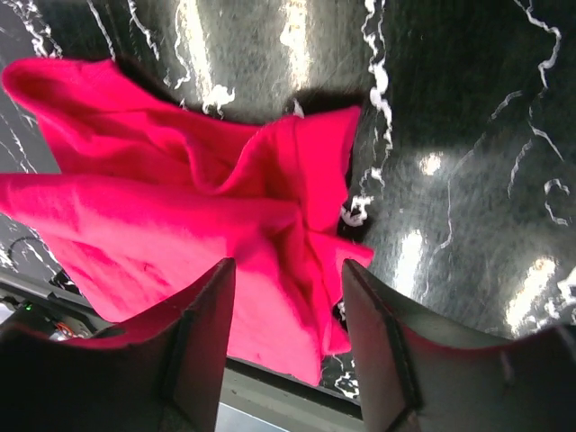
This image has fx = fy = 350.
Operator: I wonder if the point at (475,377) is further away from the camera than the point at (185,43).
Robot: no
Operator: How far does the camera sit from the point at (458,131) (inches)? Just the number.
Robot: 5.6
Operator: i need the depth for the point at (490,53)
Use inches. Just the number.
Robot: 4.8
